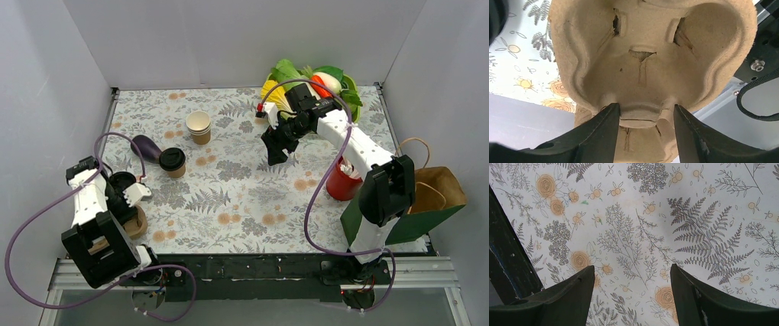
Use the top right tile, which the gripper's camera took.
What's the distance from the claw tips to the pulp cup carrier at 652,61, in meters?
0.04
